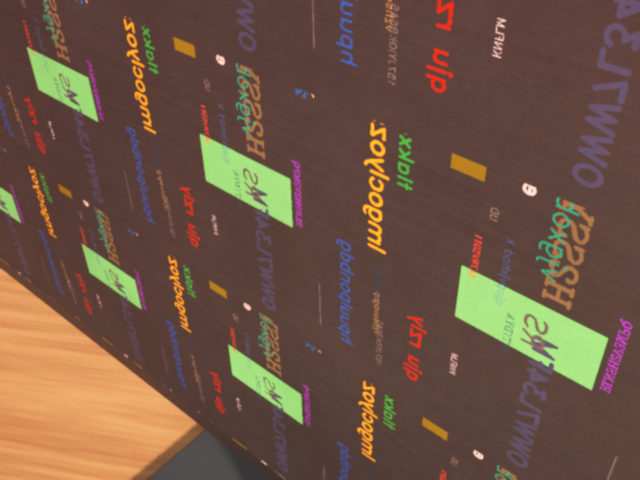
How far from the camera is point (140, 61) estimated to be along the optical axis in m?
0.23

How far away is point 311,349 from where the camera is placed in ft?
0.82

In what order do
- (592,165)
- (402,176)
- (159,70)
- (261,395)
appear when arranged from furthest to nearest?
(261,395) > (159,70) > (402,176) > (592,165)

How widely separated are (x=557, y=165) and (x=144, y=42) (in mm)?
130

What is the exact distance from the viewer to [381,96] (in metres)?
0.17

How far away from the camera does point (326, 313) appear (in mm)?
232

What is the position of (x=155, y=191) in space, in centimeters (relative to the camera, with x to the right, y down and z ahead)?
(-5.7, -1.7, 26.6)

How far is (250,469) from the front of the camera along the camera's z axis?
0.42 m

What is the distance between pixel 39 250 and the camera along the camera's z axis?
1.234 feet

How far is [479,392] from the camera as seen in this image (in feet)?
0.66

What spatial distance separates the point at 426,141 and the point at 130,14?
0.339ft

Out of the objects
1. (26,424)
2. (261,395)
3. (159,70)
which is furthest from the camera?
(26,424)

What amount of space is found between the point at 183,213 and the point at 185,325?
0.06 m

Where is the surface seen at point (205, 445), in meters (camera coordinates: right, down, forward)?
(-0.065, 0.116, 0.437)

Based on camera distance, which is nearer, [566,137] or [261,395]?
[566,137]

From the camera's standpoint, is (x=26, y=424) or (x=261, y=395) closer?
(x=261, y=395)

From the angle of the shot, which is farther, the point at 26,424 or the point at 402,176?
the point at 26,424

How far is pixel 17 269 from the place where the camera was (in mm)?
415

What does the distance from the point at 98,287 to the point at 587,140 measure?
25.7cm

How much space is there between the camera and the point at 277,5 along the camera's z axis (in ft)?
0.59

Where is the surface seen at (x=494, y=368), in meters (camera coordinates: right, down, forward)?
(0.044, 0.032, 0.193)

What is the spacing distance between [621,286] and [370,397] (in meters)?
0.10

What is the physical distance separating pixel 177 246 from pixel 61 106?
67 millimetres
